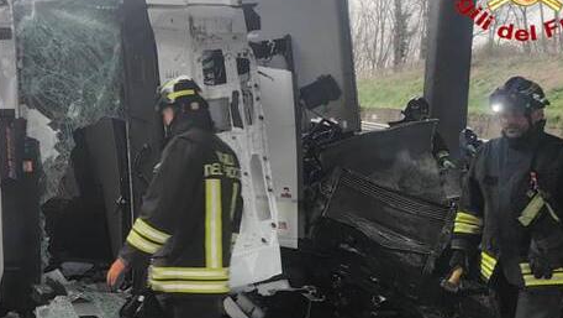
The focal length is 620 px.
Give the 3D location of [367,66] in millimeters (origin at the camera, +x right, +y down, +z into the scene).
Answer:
(7274, -7857, 53053)

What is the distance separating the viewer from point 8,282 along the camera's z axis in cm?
318

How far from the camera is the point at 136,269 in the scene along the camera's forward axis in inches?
122

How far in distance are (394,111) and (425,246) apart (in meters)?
24.3

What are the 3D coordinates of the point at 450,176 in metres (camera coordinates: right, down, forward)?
(1.13, 0.12, 4.21)

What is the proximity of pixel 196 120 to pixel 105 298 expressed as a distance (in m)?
1.55

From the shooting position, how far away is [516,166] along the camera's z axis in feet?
9.10

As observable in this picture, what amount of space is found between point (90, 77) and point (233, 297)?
1.58 m

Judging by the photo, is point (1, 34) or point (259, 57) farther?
point (259, 57)

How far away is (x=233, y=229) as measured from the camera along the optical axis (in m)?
2.73

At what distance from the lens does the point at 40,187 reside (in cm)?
328

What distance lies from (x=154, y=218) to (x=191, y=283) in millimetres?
317

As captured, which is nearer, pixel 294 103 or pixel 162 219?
pixel 162 219

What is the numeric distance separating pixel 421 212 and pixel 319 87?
151cm

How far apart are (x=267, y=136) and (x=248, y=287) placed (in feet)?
2.85

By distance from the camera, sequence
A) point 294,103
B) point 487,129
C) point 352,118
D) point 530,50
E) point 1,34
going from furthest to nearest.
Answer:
1. point 530,50
2. point 487,129
3. point 352,118
4. point 294,103
5. point 1,34

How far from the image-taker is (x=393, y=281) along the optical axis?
3784 mm

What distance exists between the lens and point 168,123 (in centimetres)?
263

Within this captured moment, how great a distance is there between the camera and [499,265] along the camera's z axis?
9.38ft

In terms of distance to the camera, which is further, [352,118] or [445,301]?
[352,118]

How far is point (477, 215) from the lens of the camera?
9.99 feet

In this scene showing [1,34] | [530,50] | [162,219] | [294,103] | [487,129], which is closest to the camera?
[162,219]

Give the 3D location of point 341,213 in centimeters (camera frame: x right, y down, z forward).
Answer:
(37, 34, 385)
